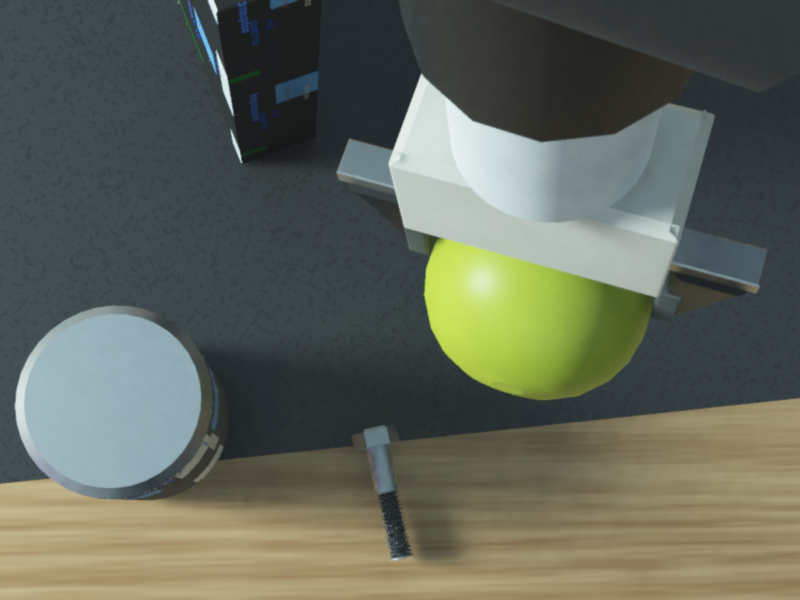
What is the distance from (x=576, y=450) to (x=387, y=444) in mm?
94

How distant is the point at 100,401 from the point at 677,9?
33.2 centimetres

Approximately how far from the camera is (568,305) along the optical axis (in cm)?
33.4

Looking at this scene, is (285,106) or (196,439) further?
(285,106)

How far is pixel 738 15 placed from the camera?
0.142 m

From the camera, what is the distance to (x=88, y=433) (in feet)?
1.406

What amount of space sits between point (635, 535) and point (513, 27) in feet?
1.364

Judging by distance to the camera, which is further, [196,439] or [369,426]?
[369,426]

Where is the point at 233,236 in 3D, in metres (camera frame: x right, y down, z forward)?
(-0.082, -0.031, 0.559)

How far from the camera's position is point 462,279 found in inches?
13.56

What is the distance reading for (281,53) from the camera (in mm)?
449

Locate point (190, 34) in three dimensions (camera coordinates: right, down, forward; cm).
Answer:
(-10.6, -13.4, 57.5)

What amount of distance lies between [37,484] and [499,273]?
0.293 m

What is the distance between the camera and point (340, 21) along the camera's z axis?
583 millimetres

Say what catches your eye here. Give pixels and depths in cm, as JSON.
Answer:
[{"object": "can", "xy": [121, 406], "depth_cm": 43.1}]

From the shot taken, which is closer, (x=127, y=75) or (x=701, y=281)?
(x=701, y=281)

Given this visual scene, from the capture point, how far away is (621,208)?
0.267m

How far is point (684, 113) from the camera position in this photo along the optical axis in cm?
27.3
